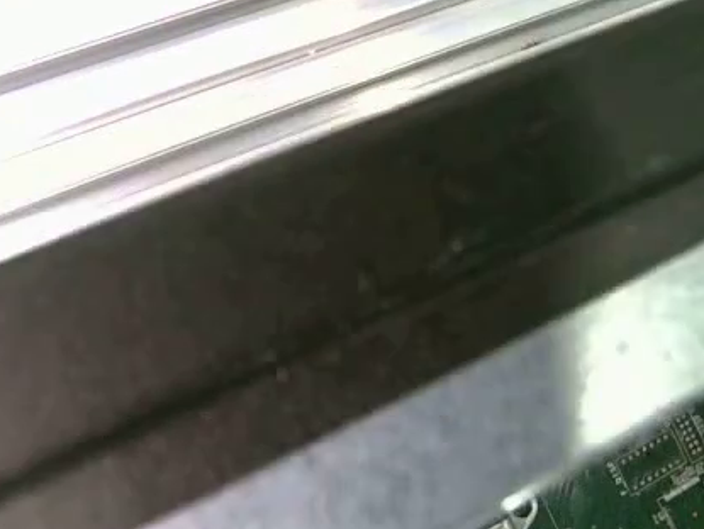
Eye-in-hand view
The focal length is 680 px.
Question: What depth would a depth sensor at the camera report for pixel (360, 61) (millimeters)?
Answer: 212 mm

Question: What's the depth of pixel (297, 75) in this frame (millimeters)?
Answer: 208 mm

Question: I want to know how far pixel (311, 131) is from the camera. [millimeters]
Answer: 204 mm

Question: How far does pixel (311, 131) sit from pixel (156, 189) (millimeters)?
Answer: 49 mm

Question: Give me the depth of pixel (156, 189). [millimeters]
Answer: 194 mm

